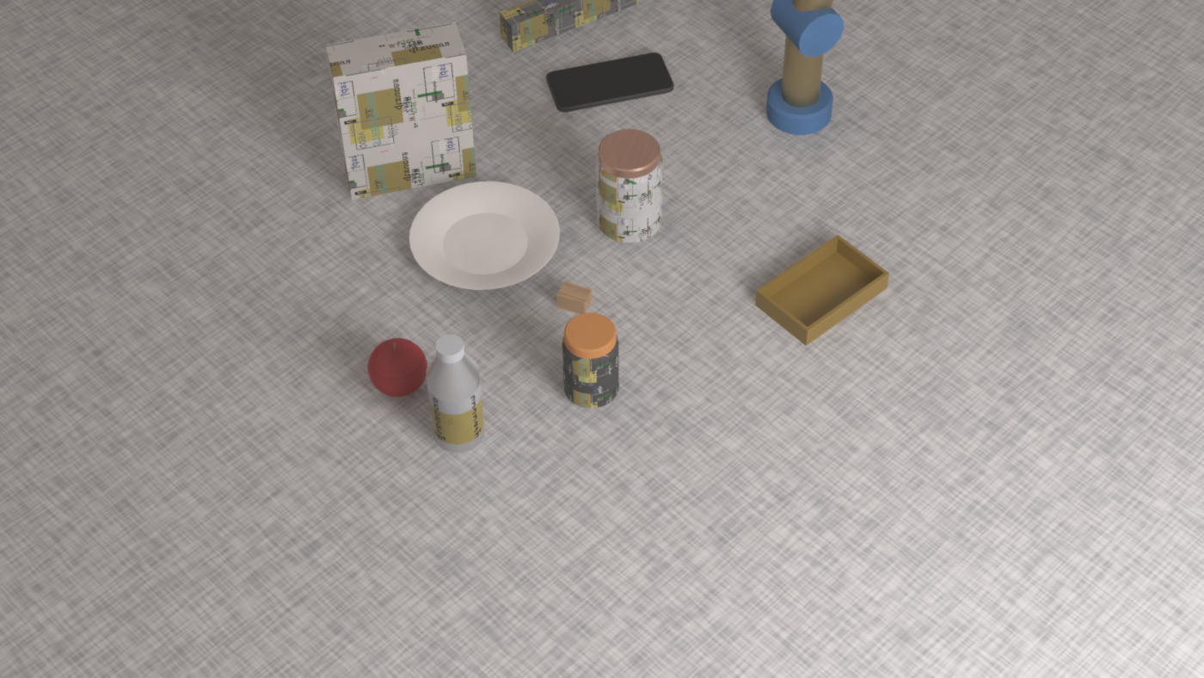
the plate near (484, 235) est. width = 0.18 metres.
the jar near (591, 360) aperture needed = 0.06 metres.
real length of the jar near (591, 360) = 0.11 metres.
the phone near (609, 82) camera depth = 2.55 metres.
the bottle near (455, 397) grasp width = 0.06 metres.
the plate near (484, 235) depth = 2.38 metres.
